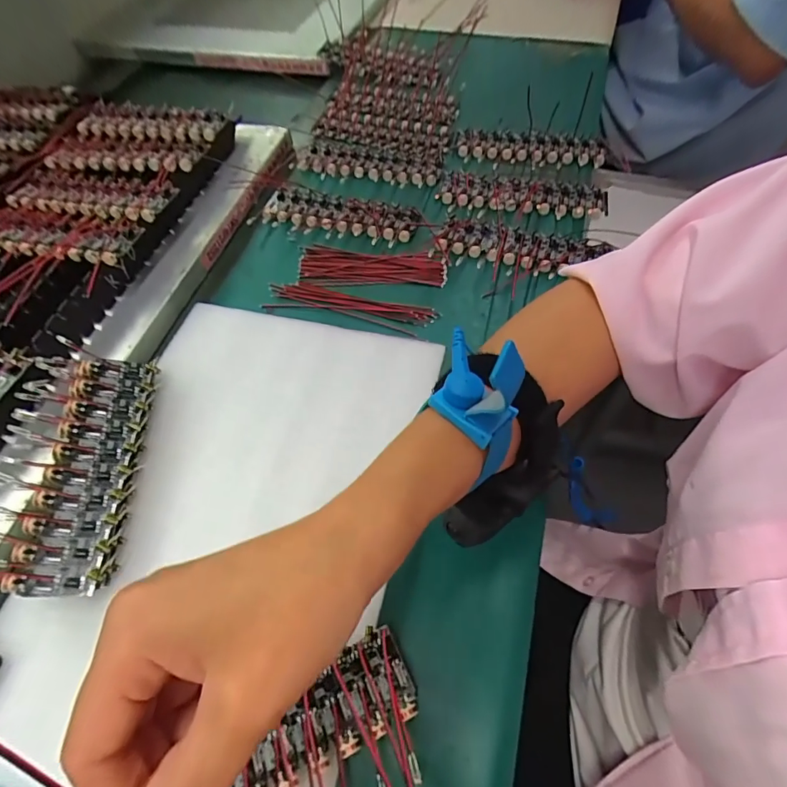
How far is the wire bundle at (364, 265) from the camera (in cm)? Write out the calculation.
Endpoints: (299, 264), (447, 276)
Physical size: about 13.4 cm
Size in pixels = sqrt((447 - 299)^2 + (276 - 264)^2) = 148 px
Focal length: about 450 px
Distance = focal length * physical size / size in pixels = 450 * 13.4 / 148 = 40.7 cm
